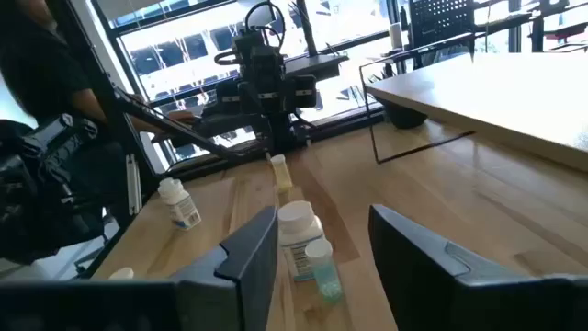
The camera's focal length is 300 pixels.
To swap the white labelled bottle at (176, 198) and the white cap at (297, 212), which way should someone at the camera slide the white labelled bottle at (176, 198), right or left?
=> Right
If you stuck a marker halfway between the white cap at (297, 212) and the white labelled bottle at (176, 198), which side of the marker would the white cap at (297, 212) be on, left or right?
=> Right
